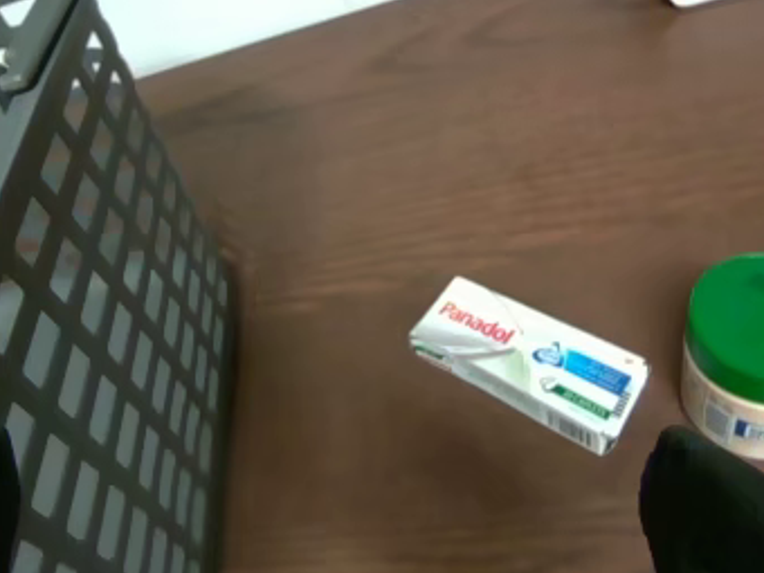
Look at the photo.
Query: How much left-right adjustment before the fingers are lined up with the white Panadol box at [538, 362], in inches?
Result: 4 to the right
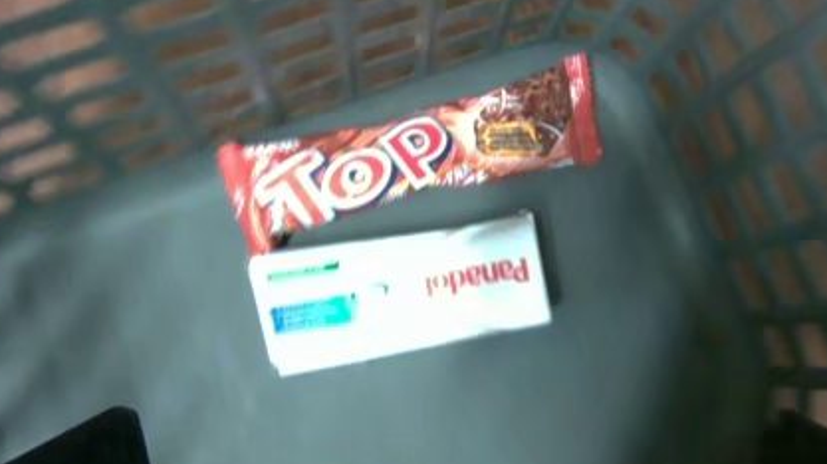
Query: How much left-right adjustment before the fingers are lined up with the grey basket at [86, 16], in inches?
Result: 4 to the left
